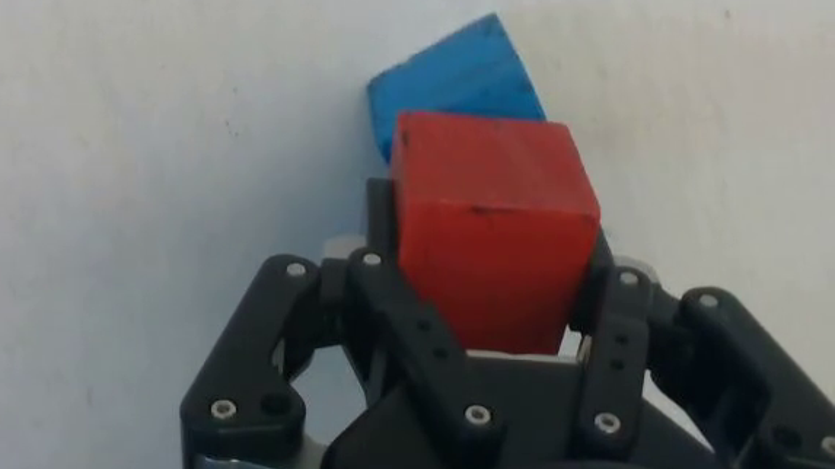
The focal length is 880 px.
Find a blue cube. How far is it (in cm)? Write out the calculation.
Position in the image: (456, 83)
Edges: (372, 124), (522, 64)
Span in the image = sqrt((522 - 372)^2 + (124 - 64)^2) = 162 px
Physical span: about 5.0 cm
Depth = focal length * physical span / span in the image = 880 * 5.0 / 162 = 27.2 cm
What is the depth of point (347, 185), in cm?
33.6
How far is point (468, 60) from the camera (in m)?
0.284
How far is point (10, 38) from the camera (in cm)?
29.5
